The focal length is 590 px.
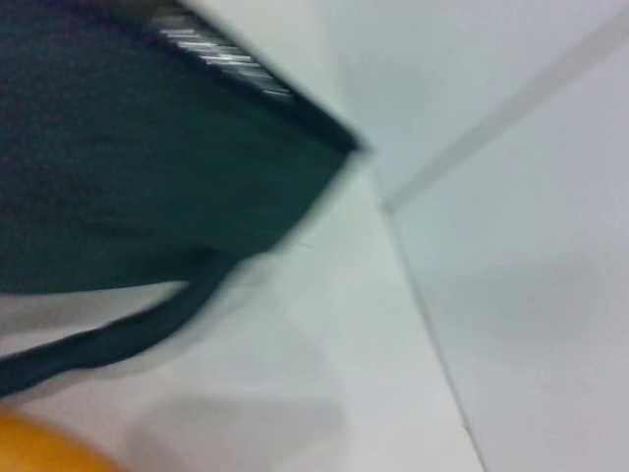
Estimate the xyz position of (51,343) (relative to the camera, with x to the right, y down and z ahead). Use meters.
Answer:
(-0.108, 0.043, 0.242)

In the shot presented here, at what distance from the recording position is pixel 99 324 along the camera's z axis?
0.844ft

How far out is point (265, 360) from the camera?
0.970 feet

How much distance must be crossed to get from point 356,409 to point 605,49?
0.704 ft

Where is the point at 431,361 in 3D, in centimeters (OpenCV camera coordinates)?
(6.6, 7.4, 35.8)

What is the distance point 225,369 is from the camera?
0.28m

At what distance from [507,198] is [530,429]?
125 mm

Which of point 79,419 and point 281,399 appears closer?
point 79,419

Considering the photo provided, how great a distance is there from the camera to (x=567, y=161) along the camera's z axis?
0.976 feet

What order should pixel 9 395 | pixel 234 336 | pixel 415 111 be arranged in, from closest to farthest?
pixel 9 395 → pixel 234 336 → pixel 415 111

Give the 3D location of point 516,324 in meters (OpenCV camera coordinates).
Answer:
(0.106, 0.047, 0.325)

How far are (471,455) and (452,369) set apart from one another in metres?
0.05

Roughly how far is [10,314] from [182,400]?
0.08 meters

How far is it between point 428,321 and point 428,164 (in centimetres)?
9.8

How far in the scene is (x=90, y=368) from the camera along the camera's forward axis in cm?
24.9

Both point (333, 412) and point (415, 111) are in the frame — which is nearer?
point (333, 412)

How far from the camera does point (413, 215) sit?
388mm

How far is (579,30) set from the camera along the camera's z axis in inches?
11.52

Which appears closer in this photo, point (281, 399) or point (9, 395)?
point (9, 395)

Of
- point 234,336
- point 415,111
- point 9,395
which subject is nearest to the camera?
point 9,395

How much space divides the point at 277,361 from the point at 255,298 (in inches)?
1.34

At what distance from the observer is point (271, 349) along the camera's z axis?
0.30 meters

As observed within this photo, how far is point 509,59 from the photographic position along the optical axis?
326 millimetres
